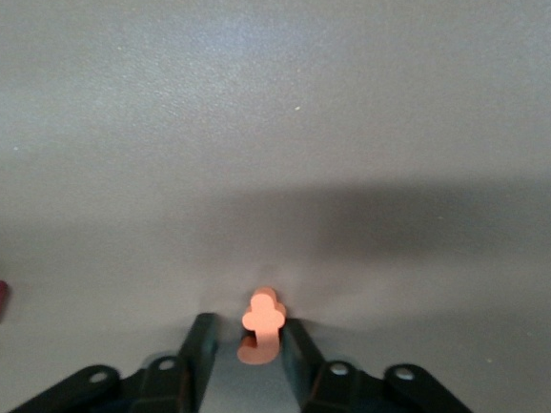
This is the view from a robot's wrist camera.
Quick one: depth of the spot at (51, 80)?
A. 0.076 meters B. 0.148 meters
B
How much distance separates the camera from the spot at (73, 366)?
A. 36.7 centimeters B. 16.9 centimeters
B
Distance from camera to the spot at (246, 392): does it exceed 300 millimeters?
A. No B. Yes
A
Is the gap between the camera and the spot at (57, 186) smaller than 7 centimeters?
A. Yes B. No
B
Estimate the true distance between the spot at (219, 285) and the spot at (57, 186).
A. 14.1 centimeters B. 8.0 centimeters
B
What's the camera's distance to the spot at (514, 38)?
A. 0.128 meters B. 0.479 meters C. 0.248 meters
A
